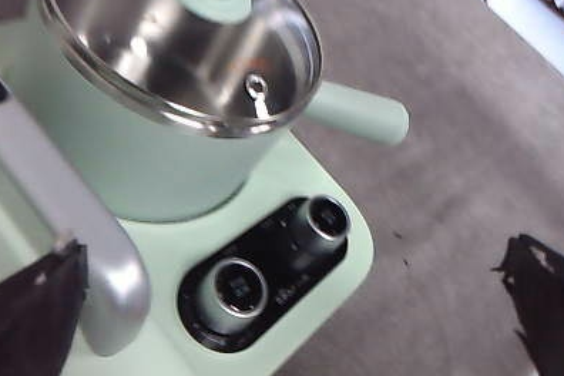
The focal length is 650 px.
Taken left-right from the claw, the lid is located 7.0 centimeters left.
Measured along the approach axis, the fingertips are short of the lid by 22.2 centimeters.
